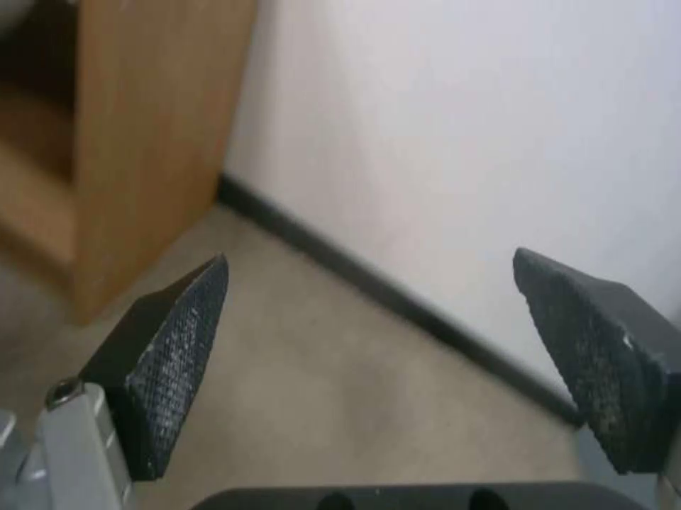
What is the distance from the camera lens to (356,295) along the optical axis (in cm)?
71.3

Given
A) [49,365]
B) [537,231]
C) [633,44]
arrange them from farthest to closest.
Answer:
[537,231], [633,44], [49,365]

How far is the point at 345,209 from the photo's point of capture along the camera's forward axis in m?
0.667

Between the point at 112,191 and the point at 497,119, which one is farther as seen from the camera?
the point at 497,119

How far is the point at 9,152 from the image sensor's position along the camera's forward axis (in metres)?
0.457

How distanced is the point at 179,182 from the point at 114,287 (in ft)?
0.478

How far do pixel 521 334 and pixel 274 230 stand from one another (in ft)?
1.728

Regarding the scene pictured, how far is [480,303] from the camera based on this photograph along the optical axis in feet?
2.255

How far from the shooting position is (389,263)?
2.270 ft

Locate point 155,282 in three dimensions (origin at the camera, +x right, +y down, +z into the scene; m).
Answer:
(-0.278, 0.032, 0.512)

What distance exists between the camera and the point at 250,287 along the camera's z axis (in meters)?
0.590

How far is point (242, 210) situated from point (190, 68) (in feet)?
0.897

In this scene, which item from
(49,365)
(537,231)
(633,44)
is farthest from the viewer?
(537,231)

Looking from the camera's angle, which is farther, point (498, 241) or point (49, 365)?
point (498, 241)

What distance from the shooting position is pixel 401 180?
626mm

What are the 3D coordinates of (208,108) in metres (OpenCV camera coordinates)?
(-0.205, -0.168, 0.527)

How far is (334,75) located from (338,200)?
0.559 ft

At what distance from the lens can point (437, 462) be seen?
554 mm

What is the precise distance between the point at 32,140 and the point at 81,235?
209 millimetres

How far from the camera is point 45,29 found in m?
0.615

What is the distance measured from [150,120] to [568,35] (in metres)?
0.575

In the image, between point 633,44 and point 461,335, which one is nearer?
point 633,44

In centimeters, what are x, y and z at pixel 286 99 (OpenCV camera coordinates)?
(-9.8, -20.6, 61.1)
